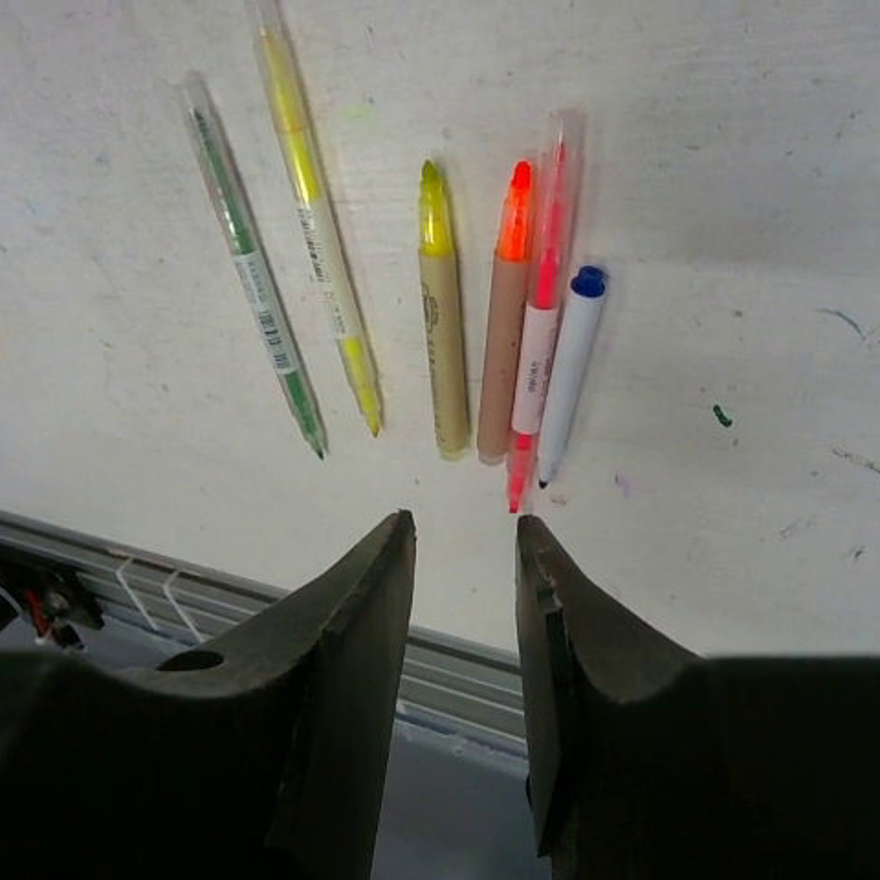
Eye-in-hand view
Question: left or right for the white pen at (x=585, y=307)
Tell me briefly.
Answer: Confirmed: right.

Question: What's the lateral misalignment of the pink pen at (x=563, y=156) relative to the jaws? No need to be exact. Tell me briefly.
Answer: 1 in right.

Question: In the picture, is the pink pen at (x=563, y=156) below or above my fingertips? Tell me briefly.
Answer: In the picture, the pink pen at (x=563, y=156) is above the fingertips.

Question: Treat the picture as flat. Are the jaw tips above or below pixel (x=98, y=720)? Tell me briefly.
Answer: The jaw tips appear above pixel (x=98, y=720) in the picture.

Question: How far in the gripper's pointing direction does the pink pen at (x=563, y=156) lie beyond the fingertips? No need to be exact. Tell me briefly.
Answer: Roughly 4 in.

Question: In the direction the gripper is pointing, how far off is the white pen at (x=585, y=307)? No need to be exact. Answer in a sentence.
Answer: It's 3 in.

